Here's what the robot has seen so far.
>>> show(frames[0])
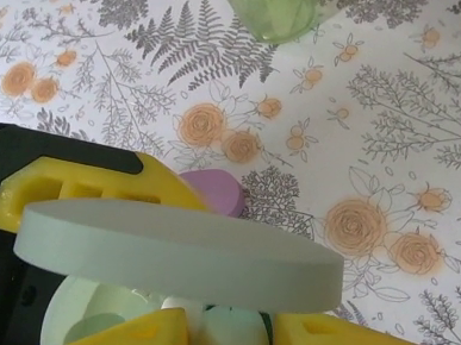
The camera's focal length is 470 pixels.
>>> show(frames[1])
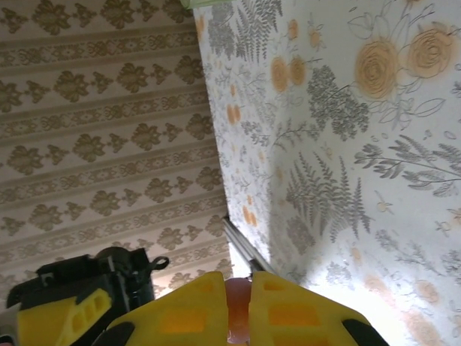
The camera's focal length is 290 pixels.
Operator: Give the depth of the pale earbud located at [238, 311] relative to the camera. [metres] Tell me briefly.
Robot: Depth: 0.083 metres.
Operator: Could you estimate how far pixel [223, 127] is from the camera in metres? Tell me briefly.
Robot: Approximately 0.617 metres.
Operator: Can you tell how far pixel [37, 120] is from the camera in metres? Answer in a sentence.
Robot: I'd say 0.656 metres.
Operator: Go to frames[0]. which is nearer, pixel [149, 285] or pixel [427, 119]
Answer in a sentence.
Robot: Pixel [149, 285] is closest.
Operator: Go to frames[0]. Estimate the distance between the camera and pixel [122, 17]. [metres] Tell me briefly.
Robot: 0.461 metres or so.
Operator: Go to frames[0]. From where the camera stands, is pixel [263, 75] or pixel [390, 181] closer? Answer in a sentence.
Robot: Pixel [390, 181] is closer to the camera.
